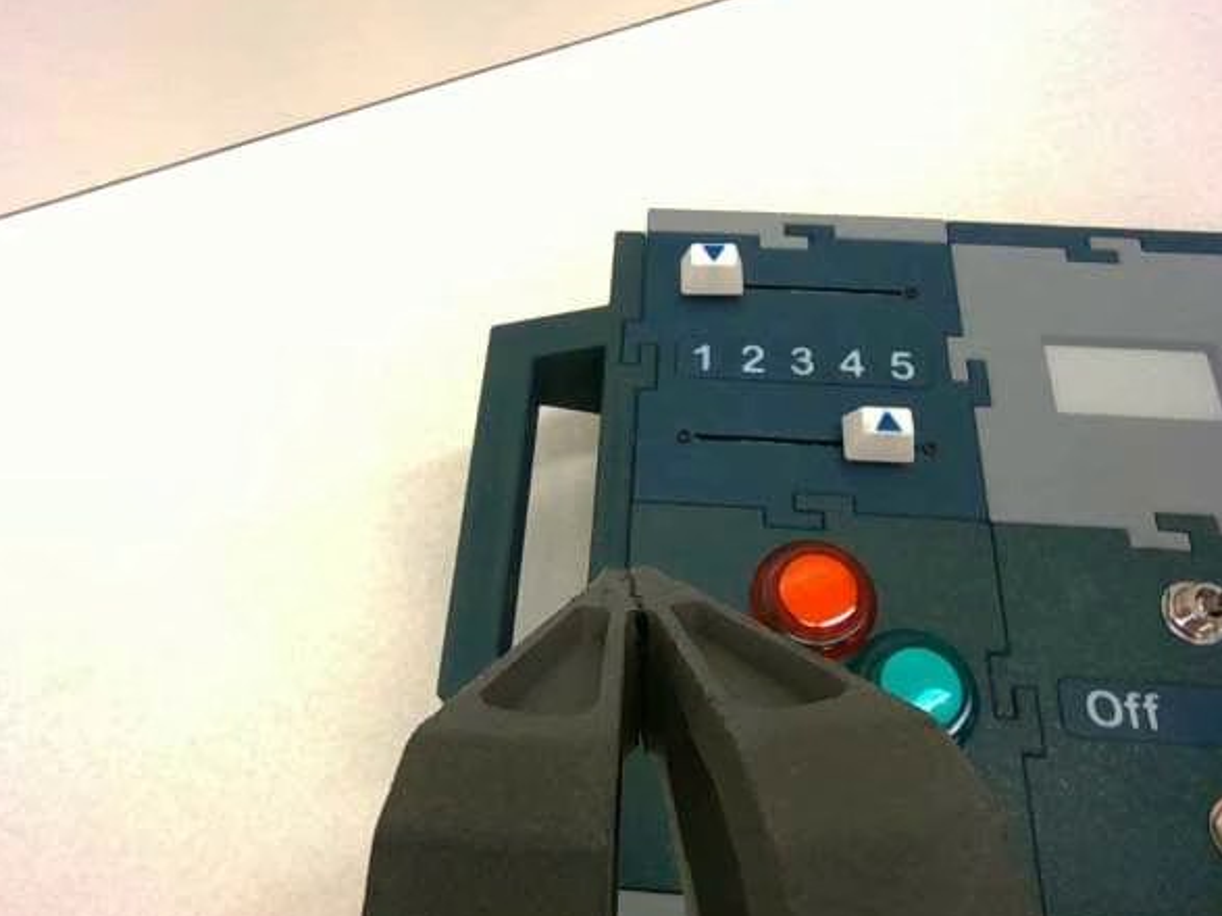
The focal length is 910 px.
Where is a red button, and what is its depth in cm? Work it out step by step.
Position in the image: (812, 594)
Endpoints: (761, 564), (873, 623)
Span in the image = √((873 - 761)² + (623 - 564)²) = 127 px
Physical span ≈ 3.2 cm
Depth = focal length · physical span / span in the image = 910 · 3.2 / 127 = 22.9 cm
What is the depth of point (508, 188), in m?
0.368
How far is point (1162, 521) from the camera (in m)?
0.248
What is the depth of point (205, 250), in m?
0.359
